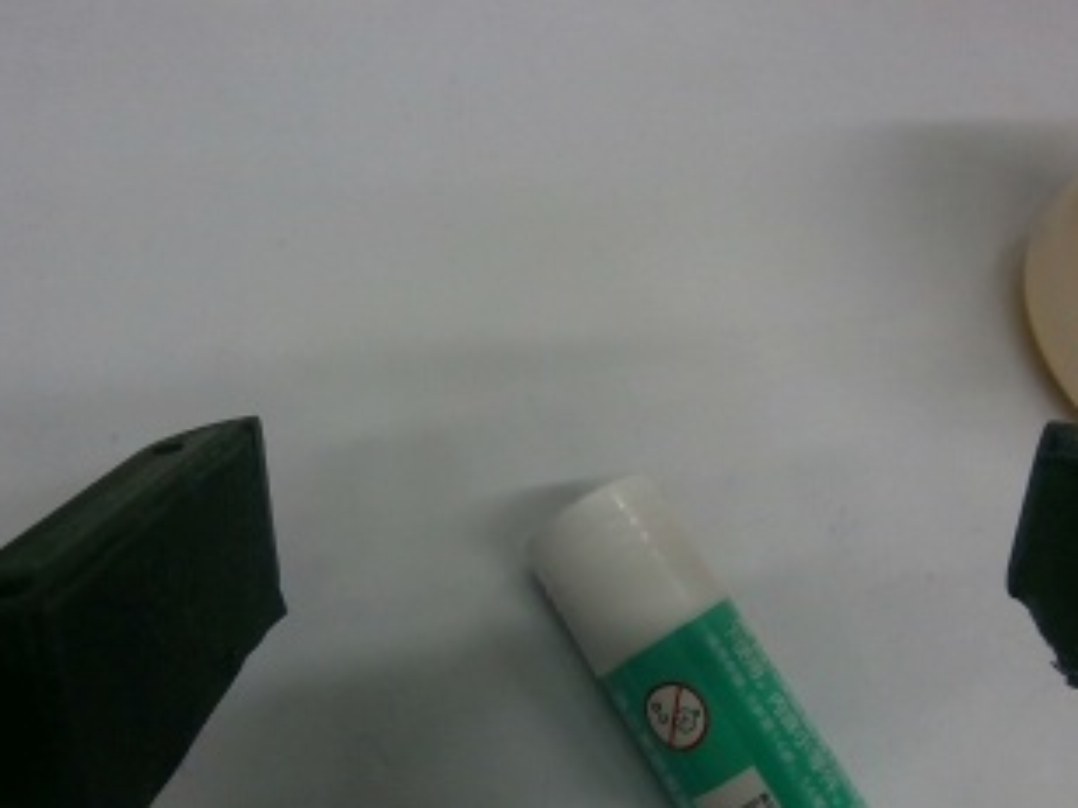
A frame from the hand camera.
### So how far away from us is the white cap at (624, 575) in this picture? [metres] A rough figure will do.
0.12 metres

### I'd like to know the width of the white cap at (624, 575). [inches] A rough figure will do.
1 inch

